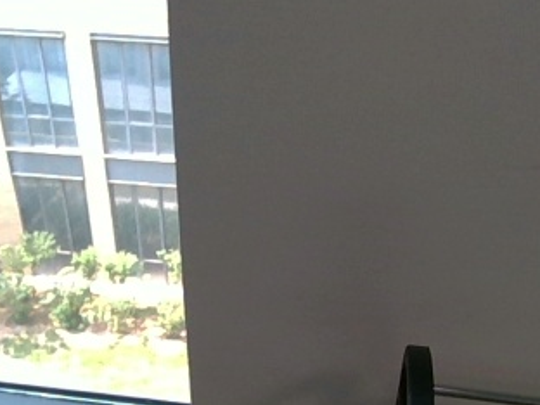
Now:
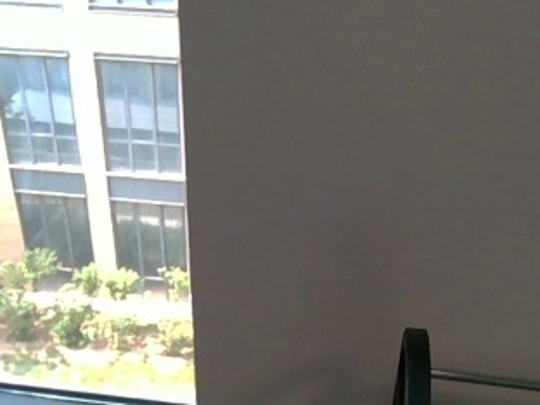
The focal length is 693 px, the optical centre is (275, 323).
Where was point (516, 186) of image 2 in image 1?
[525, 202]
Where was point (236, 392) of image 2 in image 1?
out of view
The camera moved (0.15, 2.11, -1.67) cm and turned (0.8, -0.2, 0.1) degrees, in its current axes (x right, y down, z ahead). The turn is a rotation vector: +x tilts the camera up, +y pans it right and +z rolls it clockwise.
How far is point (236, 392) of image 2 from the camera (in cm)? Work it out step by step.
Same point in image 1: out of view, so can't triangulate
Depth ≈ 64.3 cm
